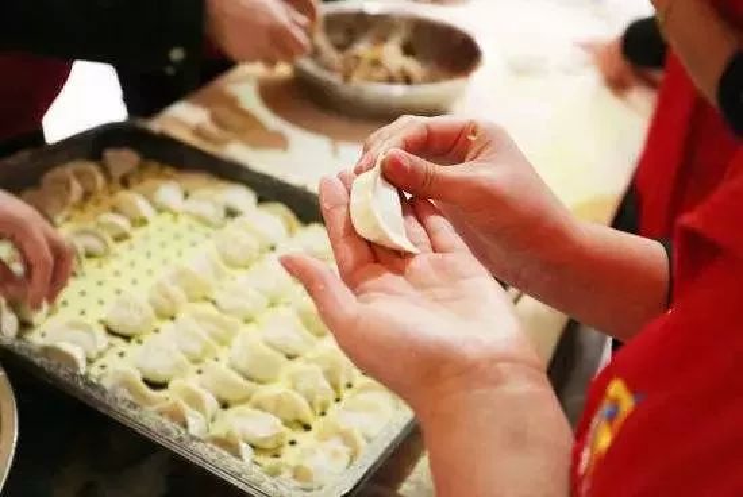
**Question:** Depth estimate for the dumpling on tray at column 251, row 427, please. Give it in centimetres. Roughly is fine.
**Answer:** 122

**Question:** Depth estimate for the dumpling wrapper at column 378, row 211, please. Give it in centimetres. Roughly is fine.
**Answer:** 105

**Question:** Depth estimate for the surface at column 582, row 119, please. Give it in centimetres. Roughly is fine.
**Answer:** 173

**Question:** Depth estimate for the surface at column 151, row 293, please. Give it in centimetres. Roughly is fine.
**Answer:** 136

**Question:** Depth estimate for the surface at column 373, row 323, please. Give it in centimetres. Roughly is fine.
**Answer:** 96

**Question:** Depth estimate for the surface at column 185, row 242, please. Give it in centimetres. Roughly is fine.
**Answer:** 145

